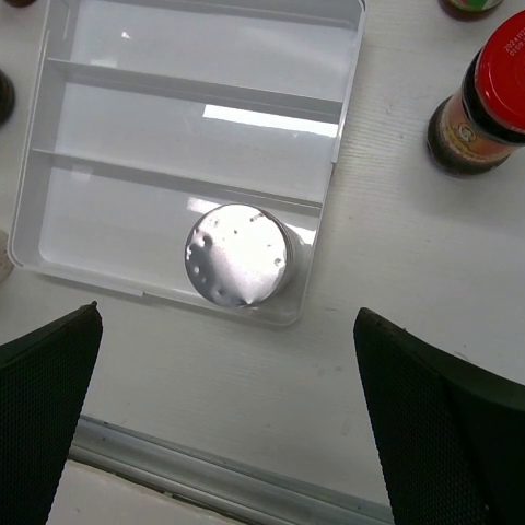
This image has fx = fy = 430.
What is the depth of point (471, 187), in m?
0.352
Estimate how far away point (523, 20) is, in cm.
22.2
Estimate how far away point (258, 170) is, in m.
0.378
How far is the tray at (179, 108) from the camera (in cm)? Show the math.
Real size ≈ 27.1 cm
Edge pixels: (31, 112), (332, 165)
Apparent size = √((332 - 31)² + (165 - 112)²) = 306 px
Distance from the camera = focal length × real size / apparent size = 430 × 27.1 / 306 = 38.1 cm
